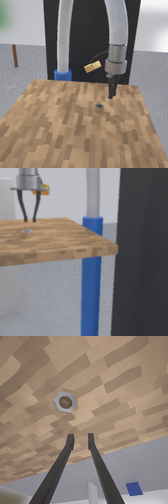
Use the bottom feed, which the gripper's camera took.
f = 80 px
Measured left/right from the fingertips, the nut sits 3 centimeters left.
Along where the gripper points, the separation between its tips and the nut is 5 centimeters.
